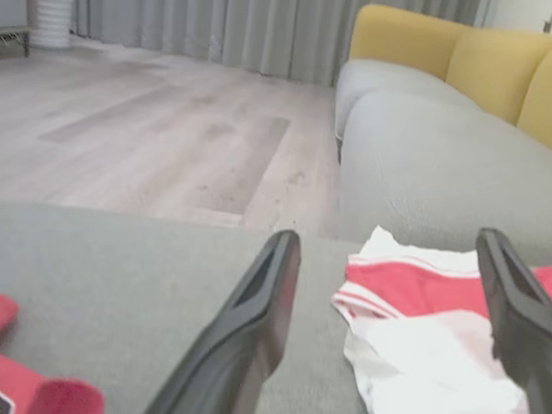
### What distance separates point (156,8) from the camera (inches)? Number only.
139.5

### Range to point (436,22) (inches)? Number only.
99.7

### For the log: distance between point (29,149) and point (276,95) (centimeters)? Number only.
158.3

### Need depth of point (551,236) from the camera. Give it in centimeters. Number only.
56.6

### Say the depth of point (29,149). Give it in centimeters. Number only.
152.7

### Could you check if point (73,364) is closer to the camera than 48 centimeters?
yes

